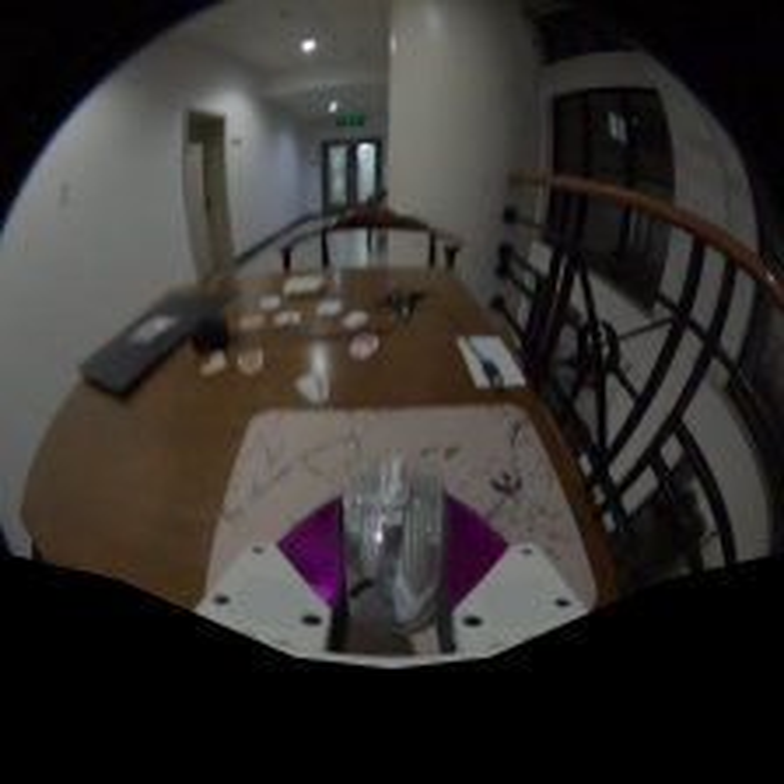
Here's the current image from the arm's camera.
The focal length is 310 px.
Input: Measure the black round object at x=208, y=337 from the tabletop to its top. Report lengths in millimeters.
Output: 33mm
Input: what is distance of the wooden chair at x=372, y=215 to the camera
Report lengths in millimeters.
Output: 1156mm
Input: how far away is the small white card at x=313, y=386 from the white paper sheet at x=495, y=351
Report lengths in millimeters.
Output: 228mm
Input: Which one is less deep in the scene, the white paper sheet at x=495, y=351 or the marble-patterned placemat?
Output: the marble-patterned placemat
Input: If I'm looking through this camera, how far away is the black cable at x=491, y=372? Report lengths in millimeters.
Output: 325mm
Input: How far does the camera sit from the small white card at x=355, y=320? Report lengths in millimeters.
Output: 433mm
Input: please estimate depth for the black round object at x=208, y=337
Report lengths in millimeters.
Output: 359mm
